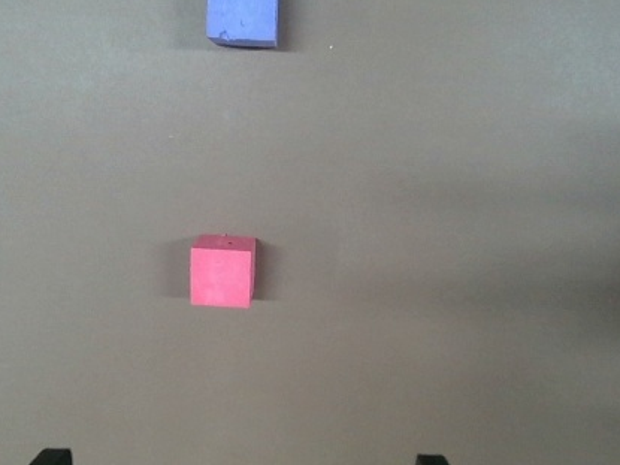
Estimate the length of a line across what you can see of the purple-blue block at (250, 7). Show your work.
True size ≈ 6.0 cm
Edges: (208, 6), (277, 8)
Apparent size = √((277 - 208)² + (8 - 6)²) = 69 px
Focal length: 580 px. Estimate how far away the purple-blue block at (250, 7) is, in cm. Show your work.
Depth = focal length · true size / apparent size = 580 · 6.0 / 69 = 50.4 cm
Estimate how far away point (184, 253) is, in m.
0.629
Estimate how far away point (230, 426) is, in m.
0.684
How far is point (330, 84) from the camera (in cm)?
57.9
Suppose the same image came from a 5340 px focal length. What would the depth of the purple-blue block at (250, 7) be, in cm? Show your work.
Depth = focal length · true size / apparent size = 5340 · 6.0 / 69 = 464.3 cm
